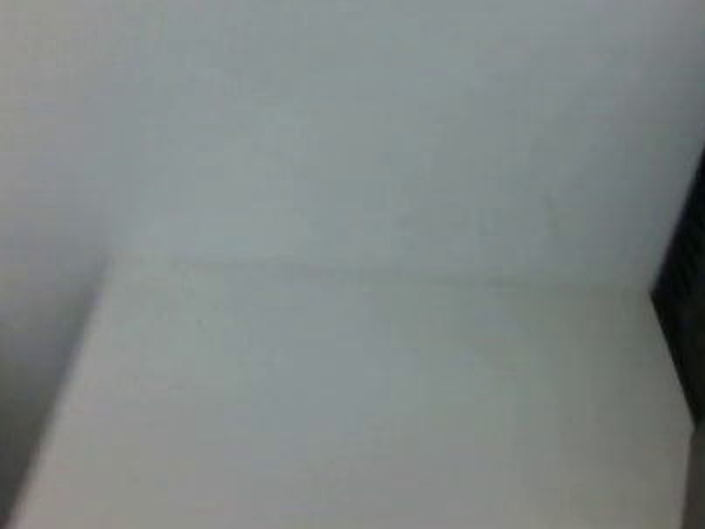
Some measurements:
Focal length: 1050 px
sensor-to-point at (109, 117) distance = 0.575 m
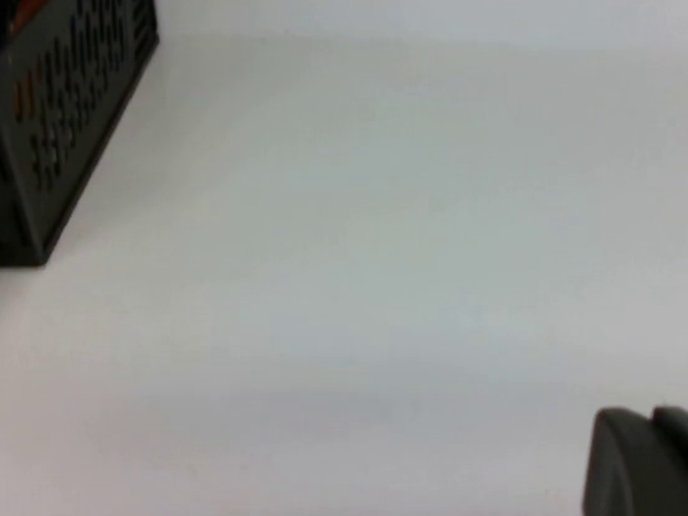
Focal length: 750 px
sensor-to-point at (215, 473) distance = 0.276 m
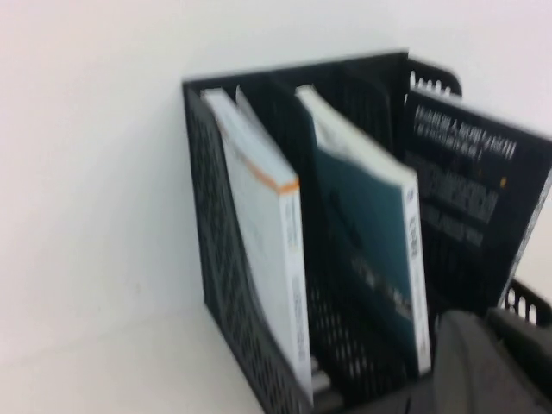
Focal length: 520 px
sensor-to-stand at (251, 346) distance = 0.498 m
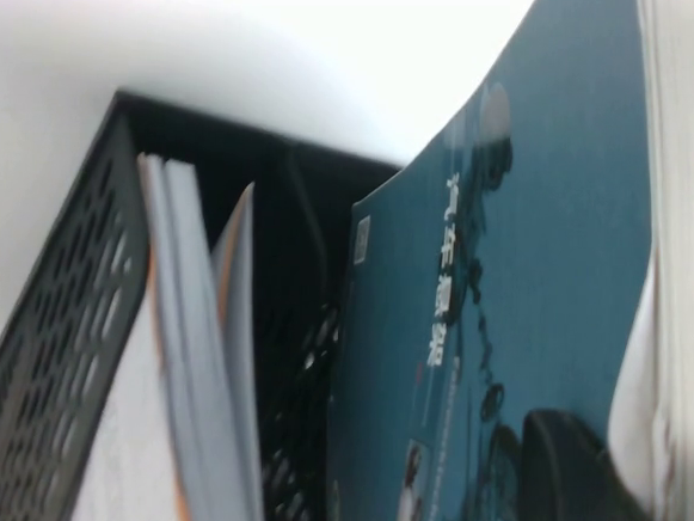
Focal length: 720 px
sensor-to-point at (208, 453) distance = 0.233 m
